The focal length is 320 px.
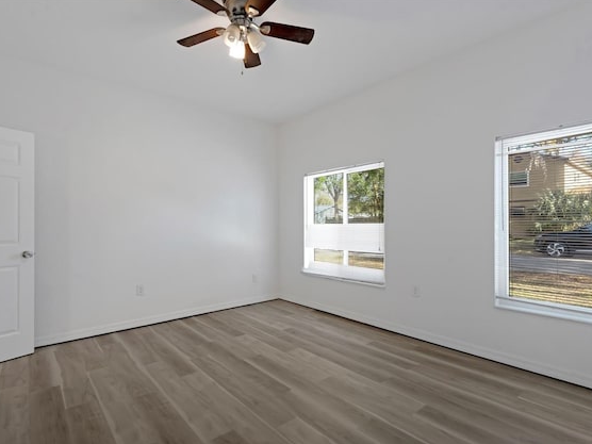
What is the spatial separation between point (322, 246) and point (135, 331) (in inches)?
106

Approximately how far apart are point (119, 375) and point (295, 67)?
11.0 ft

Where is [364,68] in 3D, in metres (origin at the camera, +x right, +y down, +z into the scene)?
(0.73, -1.65, 3.49)

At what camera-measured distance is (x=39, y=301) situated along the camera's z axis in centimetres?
311

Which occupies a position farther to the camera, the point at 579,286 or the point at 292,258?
the point at 292,258

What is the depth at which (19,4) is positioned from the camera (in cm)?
230

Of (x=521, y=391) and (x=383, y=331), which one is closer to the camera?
(x=521, y=391)

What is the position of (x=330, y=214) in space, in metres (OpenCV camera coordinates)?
(0.50, -0.11, 4.73)

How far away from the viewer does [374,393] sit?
237 centimetres

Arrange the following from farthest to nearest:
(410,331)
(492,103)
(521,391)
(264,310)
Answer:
1. (264,310)
2. (410,331)
3. (492,103)
4. (521,391)

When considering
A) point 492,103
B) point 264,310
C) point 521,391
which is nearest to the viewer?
point 521,391

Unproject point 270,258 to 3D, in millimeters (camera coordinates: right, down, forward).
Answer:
(-426, 598, 5238)

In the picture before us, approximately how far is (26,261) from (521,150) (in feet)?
15.3

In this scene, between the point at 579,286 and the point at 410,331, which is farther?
the point at 410,331

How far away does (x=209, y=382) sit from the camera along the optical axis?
2.47 m

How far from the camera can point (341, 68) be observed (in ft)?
11.4

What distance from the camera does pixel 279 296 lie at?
5301 millimetres

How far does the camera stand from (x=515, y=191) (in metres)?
2.95

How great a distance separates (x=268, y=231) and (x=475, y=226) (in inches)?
119

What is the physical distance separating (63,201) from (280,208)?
3052mm

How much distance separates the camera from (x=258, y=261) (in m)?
5.06

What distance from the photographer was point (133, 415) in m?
2.02

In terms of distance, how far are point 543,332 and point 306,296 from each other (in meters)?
2.84
